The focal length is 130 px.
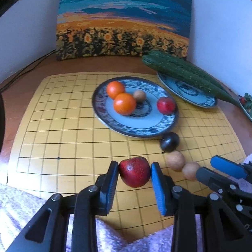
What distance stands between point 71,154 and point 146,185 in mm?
101

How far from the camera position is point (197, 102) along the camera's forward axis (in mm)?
252

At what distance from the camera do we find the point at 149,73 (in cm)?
31.0

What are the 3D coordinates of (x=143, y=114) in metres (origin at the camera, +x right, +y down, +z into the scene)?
(0.028, -0.019, 0.200)

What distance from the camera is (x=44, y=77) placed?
0.251 meters

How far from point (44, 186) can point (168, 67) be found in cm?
31.3

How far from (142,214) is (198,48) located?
2.055ft

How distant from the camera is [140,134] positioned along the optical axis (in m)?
0.166

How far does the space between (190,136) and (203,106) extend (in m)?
0.088

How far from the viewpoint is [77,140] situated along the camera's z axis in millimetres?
159

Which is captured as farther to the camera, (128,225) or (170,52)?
(170,52)

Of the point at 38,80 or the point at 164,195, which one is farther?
the point at 38,80

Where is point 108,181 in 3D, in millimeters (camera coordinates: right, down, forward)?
(-13, 40, 84)

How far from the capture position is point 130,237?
9.3 cm

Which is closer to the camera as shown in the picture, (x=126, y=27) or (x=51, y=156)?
(x=51, y=156)

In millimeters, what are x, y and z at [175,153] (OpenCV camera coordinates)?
(61, 33, 143)

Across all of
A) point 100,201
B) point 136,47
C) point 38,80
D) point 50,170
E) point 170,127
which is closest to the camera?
point 100,201

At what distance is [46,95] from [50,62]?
191 millimetres

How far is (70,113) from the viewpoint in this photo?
0.186m

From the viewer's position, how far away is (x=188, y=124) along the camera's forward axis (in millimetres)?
208

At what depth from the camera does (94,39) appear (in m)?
0.309

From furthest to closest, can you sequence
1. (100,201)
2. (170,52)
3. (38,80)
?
(170,52) > (38,80) > (100,201)

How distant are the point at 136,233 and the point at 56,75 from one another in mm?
339
